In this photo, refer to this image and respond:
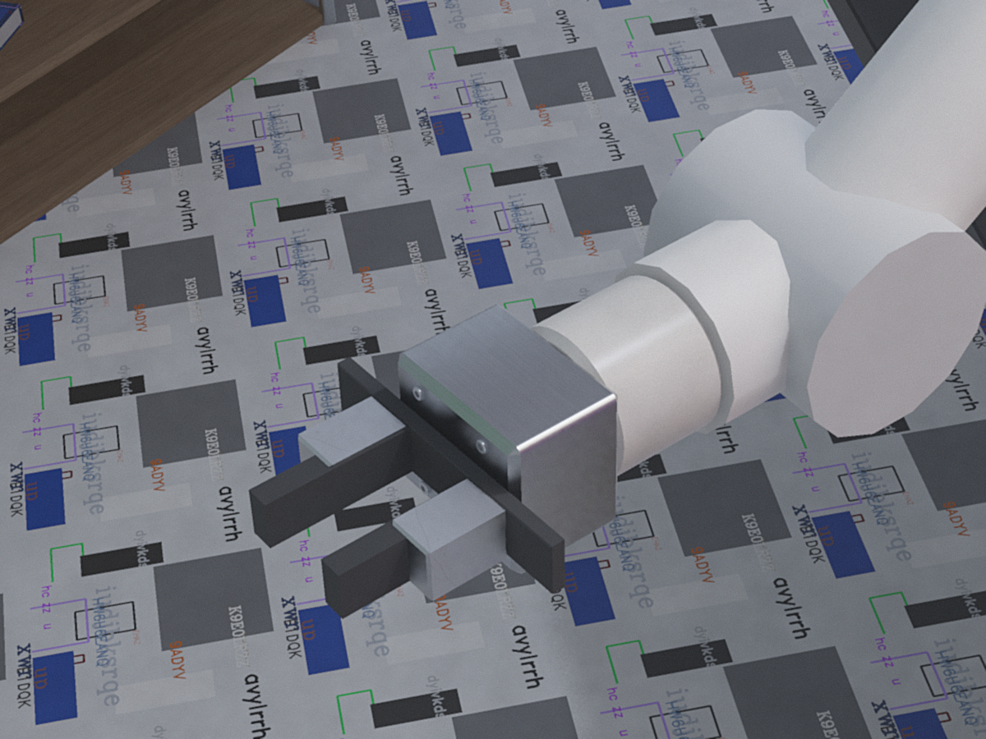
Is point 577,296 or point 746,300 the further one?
point 577,296

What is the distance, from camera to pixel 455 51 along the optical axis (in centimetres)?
266.7

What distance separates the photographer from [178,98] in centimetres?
260.4

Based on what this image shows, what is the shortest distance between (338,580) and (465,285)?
165.5 centimetres

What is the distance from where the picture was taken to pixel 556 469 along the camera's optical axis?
72.9cm

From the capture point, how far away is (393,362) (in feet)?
7.428

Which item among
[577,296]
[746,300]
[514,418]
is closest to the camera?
[514,418]

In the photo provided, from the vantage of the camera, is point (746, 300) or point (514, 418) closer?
point (514, 418)

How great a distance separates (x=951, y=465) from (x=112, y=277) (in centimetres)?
89.7

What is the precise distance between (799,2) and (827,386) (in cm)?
198.2

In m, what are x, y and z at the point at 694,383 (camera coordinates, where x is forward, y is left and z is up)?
(0.762, -0.068, -0.005)

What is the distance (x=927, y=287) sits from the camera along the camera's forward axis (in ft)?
2.584

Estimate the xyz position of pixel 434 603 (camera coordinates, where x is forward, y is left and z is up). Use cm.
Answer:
(202.0, 5.3, -21.0)

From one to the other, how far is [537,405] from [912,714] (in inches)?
49.09

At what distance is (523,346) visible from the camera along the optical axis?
2.460 feet

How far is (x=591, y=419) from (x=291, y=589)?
4.417 ft

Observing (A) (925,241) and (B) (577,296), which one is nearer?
(A) (925,241)

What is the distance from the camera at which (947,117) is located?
0.780 meters

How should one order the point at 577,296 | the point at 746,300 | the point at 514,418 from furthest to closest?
the point at 577,296 > the point at 746,300 > the point at 514,418

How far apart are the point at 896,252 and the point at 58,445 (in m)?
1.549

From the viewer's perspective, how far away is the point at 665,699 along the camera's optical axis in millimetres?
1923

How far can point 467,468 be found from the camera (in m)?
0.732

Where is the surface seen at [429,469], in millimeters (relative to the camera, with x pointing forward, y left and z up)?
(750, 21, -33)
